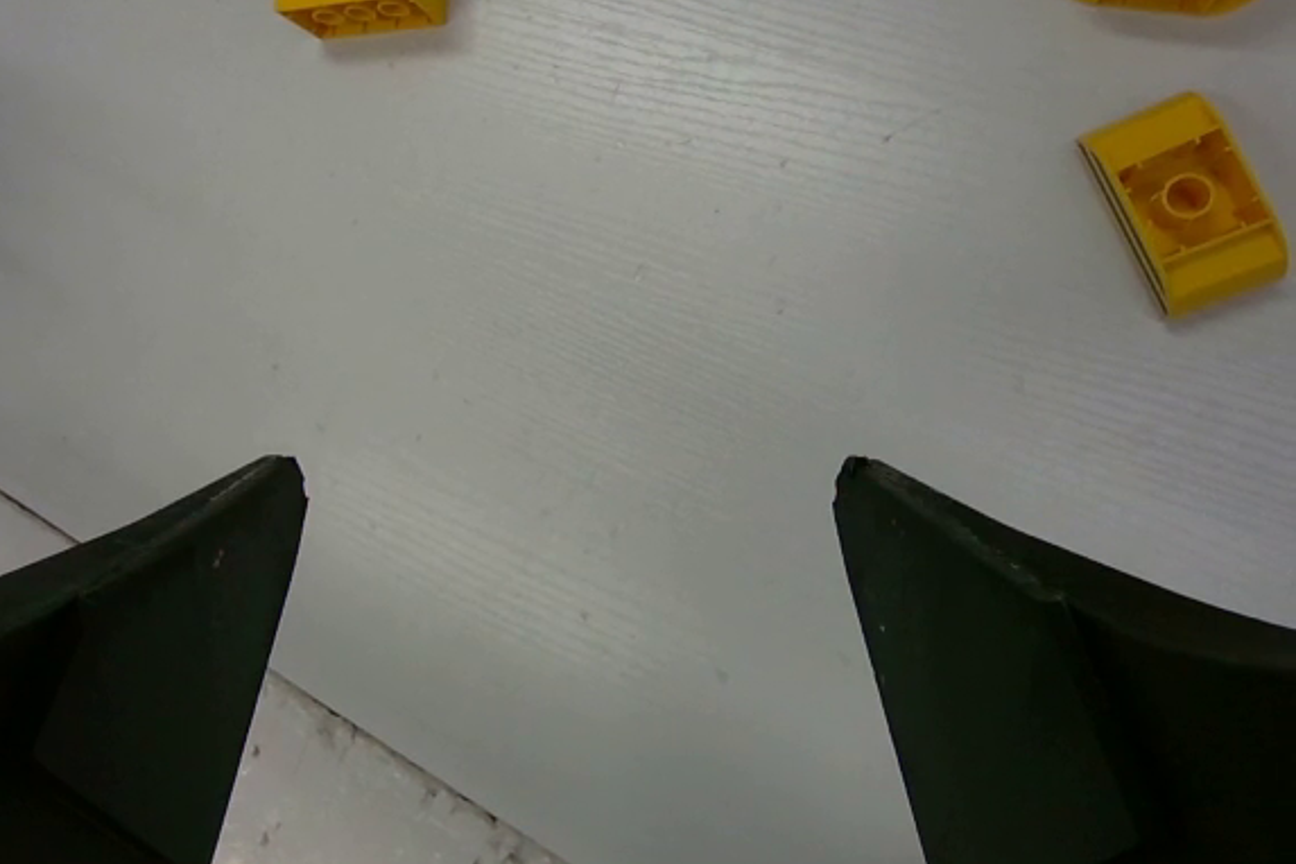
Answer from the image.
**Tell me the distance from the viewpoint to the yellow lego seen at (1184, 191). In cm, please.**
The estimated depth of the yellow lego seen at (1184, 191) from the camera is 25.9 cm.

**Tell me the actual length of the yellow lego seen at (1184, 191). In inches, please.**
Judging from the image, the yellow lego seen at (1184, 191) is about 2.4 in long.

